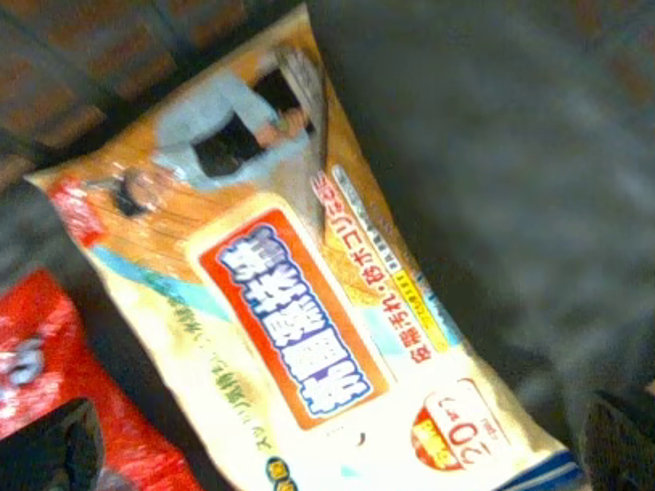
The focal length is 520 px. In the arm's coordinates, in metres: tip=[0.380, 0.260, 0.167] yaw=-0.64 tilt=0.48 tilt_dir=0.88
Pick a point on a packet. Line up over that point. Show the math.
Packet: at (364, 425)
Spot straight below the gripper: (335, 328)
Offset right in the image ≈ 0.013 m
Offset up in the image ≈ -0.040 m
Image right, in the arm's axes = (cos(yaw), sin(yaw)) = (cos(-0.64), sin(-0.64)) = (0.802, -0.597)
Image up, in the arm's axes = (-sin(yaw), cos(yaw)) = (0.597, 0.802)
Move = offset right × image right + offset up × image up = 0.013 × (0.802, -0.597) + (-0.040) × (0.597, 0.802) = (-0.013, -0.040) m
Goal = tip + move = (0.380, 0.260) + (-0.013, -0.040) = (0.367, 0.220) m
Distance to move = √((-0.013)² + (-0.040)²) = 0.042 m
Lined up before the move (within 0.02 m)? 0.042 ≥ 0.02, so no
